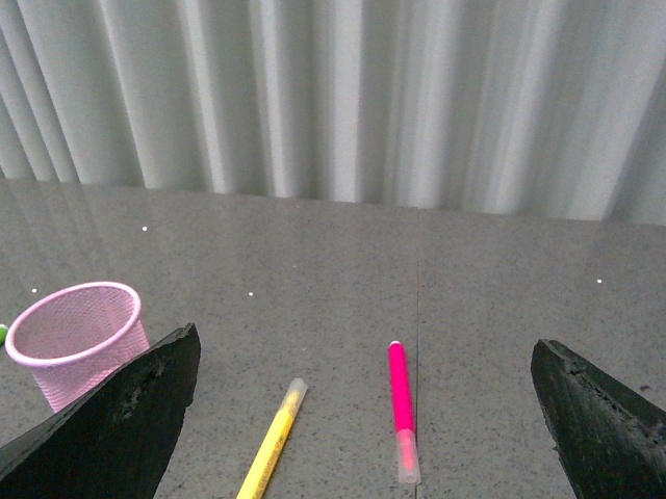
Prompt: Along the approach direction, how far is the pink pen seen at (x=401, y=399) past the fingertips? In cm, please. Just the number.
Response: 16.3

Prompt: Is the tool tip left of the pink pen seen at (x=401, y=399)?
Response: yep

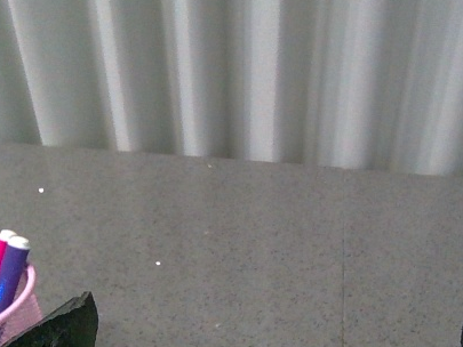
Prompt: Along the approach direction, how far is the purple pen seen at (x=8, y=279) past the fingertips? In cm, please. Just the number.
Response: 16.3

Prompt: Is the tool tip left of the purple pen seen at (x=8, y=279)?
Response: nope

